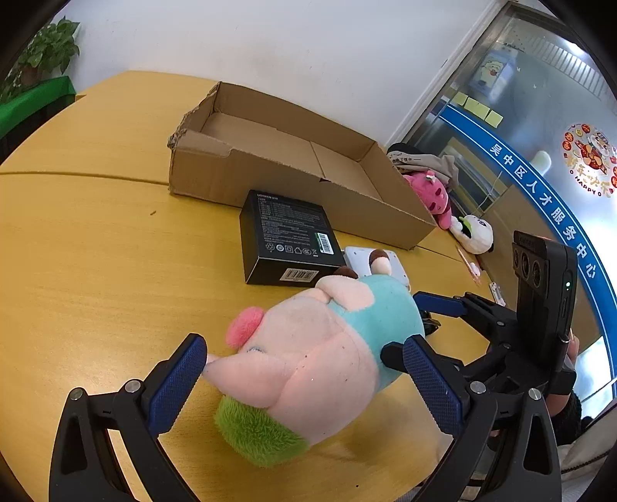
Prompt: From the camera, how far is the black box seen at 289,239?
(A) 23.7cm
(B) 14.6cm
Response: A

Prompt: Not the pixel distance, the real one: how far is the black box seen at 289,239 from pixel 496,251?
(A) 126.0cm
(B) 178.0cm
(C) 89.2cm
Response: C

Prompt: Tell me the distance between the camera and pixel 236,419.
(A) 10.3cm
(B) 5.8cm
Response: A

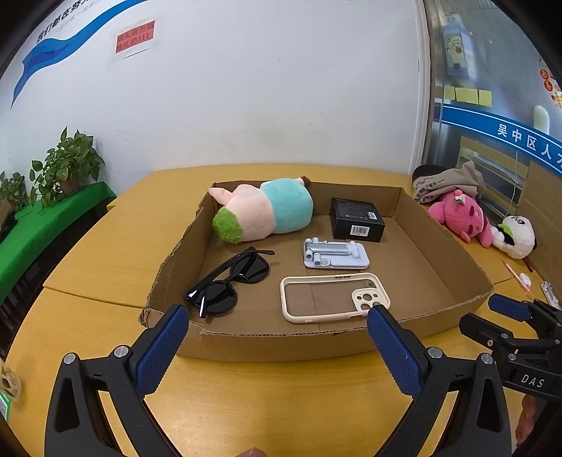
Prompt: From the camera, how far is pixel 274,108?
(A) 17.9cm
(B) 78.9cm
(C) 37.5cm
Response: B

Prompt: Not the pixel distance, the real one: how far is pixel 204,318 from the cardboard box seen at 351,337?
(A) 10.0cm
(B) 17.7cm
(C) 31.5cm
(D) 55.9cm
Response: B

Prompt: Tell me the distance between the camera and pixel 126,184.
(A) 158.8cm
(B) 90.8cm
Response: B

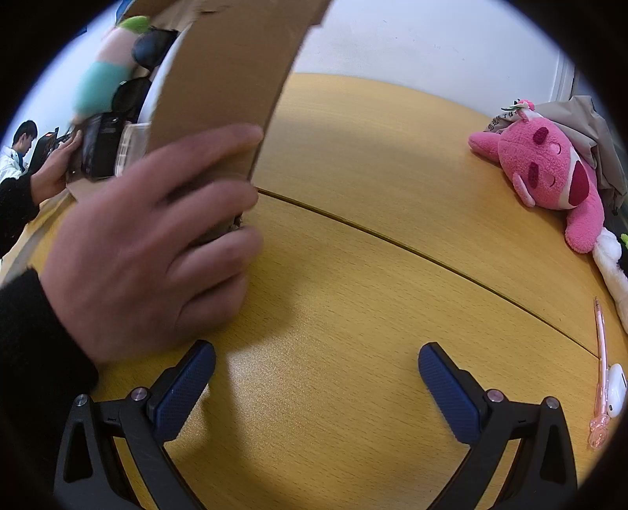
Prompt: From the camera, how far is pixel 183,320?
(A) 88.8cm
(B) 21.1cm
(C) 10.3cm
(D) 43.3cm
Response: C

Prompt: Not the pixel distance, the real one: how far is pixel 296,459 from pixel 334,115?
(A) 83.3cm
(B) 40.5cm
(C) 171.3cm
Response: B

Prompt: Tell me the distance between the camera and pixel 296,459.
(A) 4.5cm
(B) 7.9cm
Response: B

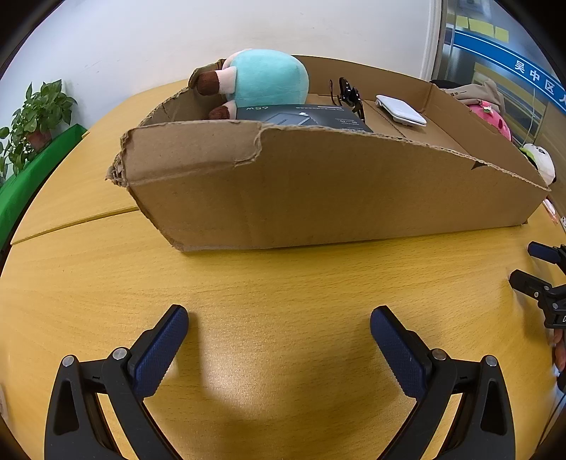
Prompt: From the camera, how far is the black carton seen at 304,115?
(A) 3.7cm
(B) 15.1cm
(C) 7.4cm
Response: B

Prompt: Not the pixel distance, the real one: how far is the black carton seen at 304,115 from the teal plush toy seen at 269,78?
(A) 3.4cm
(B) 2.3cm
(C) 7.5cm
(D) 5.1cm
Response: C

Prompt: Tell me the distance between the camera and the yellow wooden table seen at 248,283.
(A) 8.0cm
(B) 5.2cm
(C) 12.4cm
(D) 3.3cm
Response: C

